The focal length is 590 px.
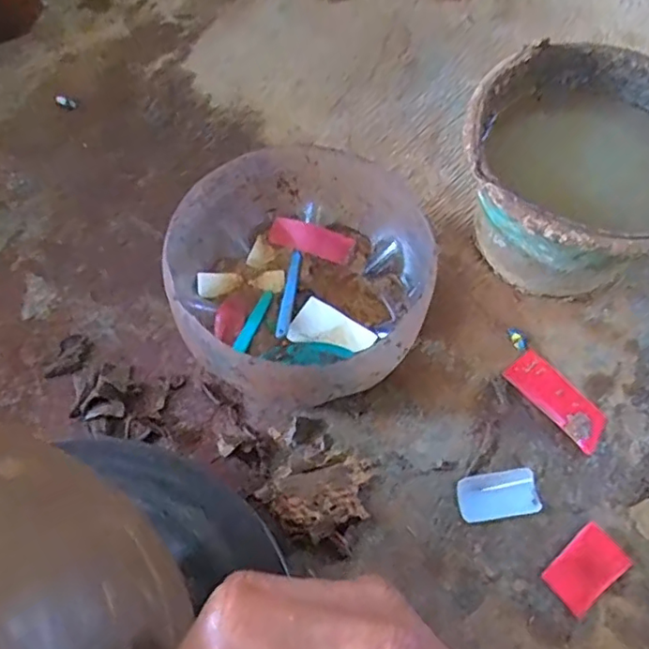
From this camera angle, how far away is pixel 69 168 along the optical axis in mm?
722

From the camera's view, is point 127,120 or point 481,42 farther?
point 481,42

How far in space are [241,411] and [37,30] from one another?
63.6cm

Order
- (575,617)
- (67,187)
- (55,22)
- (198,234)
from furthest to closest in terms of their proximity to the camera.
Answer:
1. (55,22)
2. (67,187)
3. (198,234)
4. (575,617)

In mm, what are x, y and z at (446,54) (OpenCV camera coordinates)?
(176, -388, 856)

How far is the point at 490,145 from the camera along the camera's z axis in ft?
2.168

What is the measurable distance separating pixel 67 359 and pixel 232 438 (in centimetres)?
19.0

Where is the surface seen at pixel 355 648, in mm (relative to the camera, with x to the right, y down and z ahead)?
(9, 95, 174)

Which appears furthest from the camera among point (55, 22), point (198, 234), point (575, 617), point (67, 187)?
point (55, 22)

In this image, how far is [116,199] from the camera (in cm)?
70.5

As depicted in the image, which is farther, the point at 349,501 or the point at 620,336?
the point at 620,336

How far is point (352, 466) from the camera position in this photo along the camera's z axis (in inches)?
22.08

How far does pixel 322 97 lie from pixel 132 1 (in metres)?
0.330

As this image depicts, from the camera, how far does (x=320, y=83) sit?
0.816 metres

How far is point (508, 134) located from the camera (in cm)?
66.4

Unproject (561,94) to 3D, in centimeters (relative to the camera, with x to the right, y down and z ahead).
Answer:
(25.9, -25.2, 65.1)

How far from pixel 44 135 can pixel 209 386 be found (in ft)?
1.330

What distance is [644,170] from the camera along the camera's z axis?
633mm

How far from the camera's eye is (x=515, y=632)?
0.504m

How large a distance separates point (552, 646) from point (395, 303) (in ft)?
1.121

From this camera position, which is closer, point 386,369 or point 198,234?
point 386,369

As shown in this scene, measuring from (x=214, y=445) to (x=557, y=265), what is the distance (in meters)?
0.371

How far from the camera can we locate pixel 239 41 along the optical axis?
84.9 centimetres
